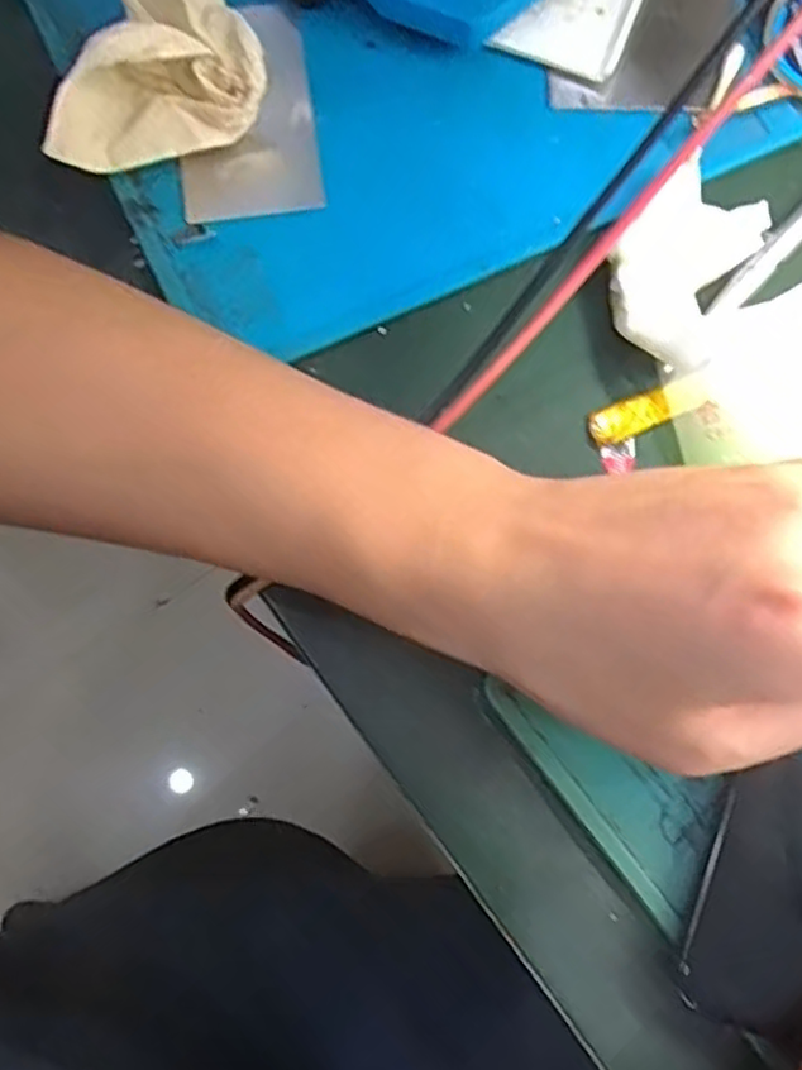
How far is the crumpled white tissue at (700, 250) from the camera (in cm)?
26.0
